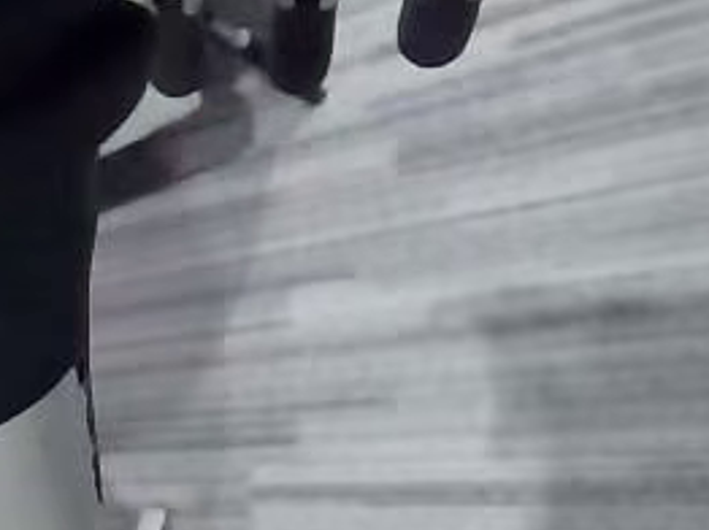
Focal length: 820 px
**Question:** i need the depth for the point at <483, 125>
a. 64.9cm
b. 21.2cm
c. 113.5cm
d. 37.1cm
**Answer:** a

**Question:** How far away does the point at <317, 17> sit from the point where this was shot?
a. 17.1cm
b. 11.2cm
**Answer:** a

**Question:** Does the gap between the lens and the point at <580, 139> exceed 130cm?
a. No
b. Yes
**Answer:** a

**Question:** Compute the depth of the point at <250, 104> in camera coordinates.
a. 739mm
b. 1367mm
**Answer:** a

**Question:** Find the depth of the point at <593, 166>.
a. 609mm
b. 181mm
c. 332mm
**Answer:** a

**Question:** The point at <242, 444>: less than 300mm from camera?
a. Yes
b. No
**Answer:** b

